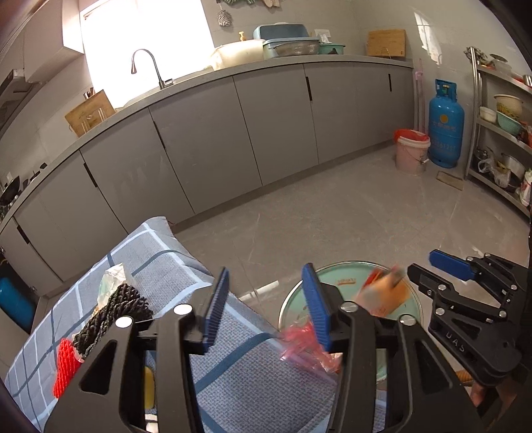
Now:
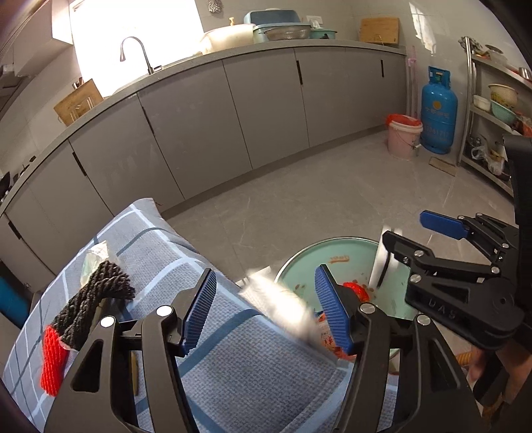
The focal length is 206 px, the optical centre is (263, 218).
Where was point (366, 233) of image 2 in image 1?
[373, 251]
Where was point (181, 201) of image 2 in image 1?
[191, 216]
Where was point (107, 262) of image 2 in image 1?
[125, 285]
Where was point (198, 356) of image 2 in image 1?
[214, 375]
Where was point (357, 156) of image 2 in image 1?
[365, 172]
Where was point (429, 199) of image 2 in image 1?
[436, 215]
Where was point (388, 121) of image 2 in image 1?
[397, 136]
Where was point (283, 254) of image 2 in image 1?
[290, 272]
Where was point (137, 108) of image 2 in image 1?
[149, 122]
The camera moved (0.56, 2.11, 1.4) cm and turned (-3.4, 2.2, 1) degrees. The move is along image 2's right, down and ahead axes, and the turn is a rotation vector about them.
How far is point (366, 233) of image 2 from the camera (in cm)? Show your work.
Same point in image 1: (373, 251)
Lens distortion: too large to triangulate
Estimated depth ≈ 79.7 cm
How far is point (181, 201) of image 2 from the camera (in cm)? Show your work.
Same point in image 1: (191, 216)
Lens distortion: too large to triangulate
Estimated depth ≈ 109.4 cm
